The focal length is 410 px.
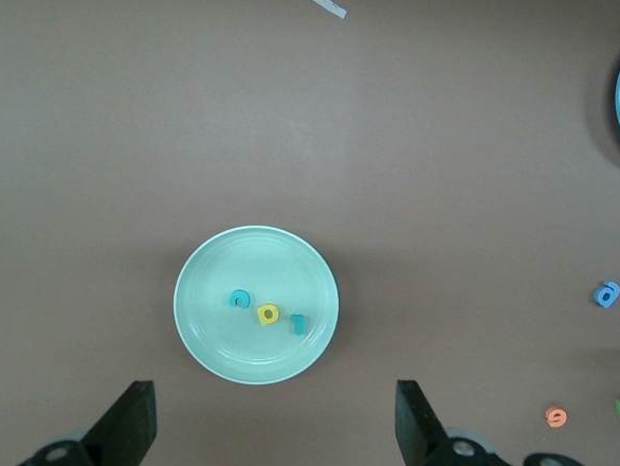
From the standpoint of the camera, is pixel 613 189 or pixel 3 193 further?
pixel 613 189

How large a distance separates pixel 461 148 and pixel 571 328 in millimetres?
284

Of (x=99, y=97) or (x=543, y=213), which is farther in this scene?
(x=543, y=213)

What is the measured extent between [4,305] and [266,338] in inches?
12.93

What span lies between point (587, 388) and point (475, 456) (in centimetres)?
58.7

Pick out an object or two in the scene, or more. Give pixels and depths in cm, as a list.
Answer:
- green plate [198,325]: 50.7 cm

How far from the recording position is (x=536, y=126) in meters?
0.511

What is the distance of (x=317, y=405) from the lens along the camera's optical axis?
53.9 cm

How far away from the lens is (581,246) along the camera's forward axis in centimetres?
53.3

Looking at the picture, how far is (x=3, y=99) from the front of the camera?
18.56 inches

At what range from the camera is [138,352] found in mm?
517

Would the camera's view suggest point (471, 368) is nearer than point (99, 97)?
No

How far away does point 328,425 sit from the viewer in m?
0.543

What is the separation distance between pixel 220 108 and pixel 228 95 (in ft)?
0.057

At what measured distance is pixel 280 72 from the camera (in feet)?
1.596

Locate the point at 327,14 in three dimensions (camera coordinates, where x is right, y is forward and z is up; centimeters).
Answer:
(2.0, 48.1, 25.7)

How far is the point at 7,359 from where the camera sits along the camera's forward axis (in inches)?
20.00

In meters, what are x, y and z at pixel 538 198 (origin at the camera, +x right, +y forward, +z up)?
(0.289, 0.522, 0.044)
